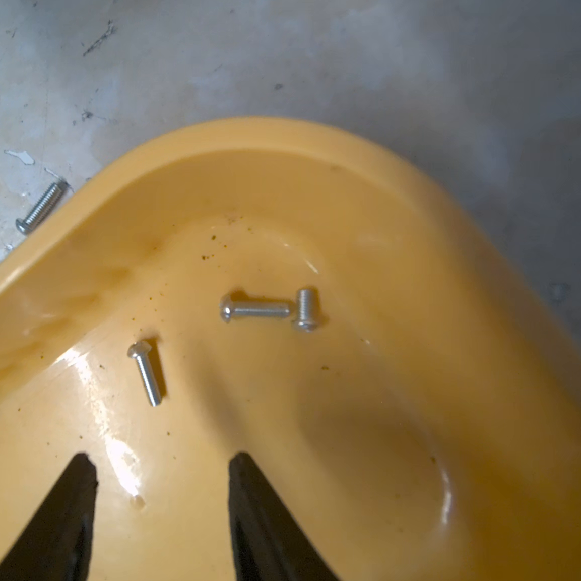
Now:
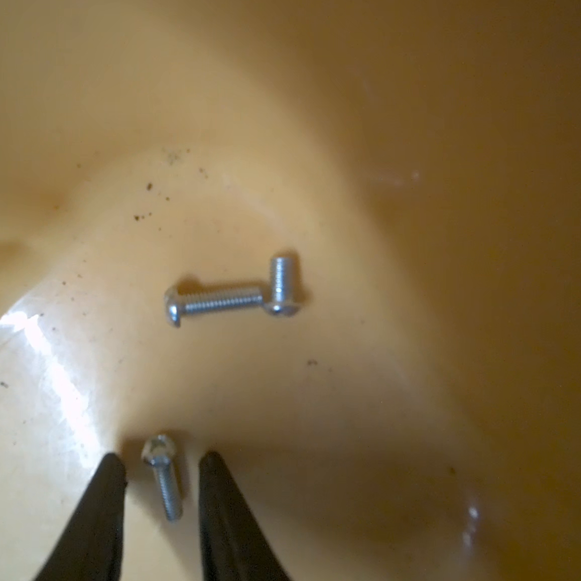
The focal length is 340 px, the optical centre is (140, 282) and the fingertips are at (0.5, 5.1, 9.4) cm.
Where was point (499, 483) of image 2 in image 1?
[465, 475]
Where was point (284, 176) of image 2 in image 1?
[306, 238]
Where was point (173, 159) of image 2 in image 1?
[231, 221]
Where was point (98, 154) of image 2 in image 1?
[185, 219]
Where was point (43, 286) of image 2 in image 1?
[137, 300]
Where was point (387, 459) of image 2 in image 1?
[382, 444]
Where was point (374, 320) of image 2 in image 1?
[374, 341]
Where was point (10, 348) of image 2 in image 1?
[108, 340]
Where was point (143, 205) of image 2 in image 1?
[209, 249]
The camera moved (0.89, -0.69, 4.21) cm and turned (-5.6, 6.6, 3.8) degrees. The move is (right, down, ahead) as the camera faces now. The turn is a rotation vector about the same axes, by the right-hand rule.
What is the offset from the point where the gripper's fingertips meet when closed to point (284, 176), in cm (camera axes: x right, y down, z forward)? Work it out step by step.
Same point in image 1: (306, 238)
Lens distortion: small
Without the rotation = (306, 238) rotated by (5.6, -6.6, -3.8) degrees = (258, 197)
Parallax in x = 258 − 284 = -26 px
Pixels from centre = 258 − 140 = 118 px
Depth = (focal length × move right − pixels from centre × move ahead) / parallax = (340 × 0.89 − 118 × 4.21) / (-26) = (302.6 − 496.78) / (-26) = -194.18 / (-26) = 7.5 cm
Right of the camera = (x − centre x) × depth / focal length = (284 − 140) × 7.5 / 340 = 3.2 cm
Down from the camera = (y − centre y) × depth / focal length = (176 − 282) × 7.5 / 340 = -2.3 cm
From the fingertips = (right, down, depth) − fingertips = (3.2, -2.3, 7.5) − (0.5, 5.1, 9.4) = (2.7, -7.4, -1.9) cm
Between the fingers? no
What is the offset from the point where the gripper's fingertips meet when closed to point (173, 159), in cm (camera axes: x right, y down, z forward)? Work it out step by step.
Same point in image 1: (231, 221)
Lens distortion: small
Without the rotation = (231, 221) rotated by (5.6, -6.6, -3.8) degrees = (186, 183)
Parallax in y = 183 − 159 = 24 px
Pixels from centre = 183 − 282 = -99 px
Depth = (focal length × move down − pixels from centre × move ahead) / parallax = (340 × (-0.69) − (-99) × 4.21) / 24 = (-234.6 − (-416.79)) / 24 = 182.19 / 24 = 7.6 cm
Right of the camera = (x − centre x) × depth / focal length = (173 − 140) × 7.6 / 340 = 0.7 cm
Down from the camera = (y − centre y) × depth / focal length = (159 − 282) × 7.6 / 340 = -2.7 cm
From the fingertips = (right, down, depth) − fingertips = (0.7, -2.7, 7.6) − (0.5, 5.1, 9.4) = (0.2, -7.8, -1.8) cm
Between the fingers? no
